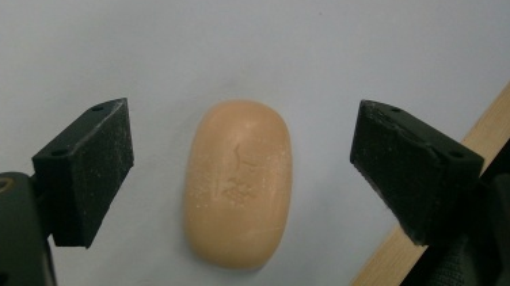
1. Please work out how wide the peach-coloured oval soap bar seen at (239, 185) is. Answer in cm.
Around 5.5 cm across.
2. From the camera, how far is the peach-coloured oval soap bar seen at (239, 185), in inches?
I'd estimate 5.9 in.
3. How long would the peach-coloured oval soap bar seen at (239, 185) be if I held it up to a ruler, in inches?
It comes to about 3.5 in.
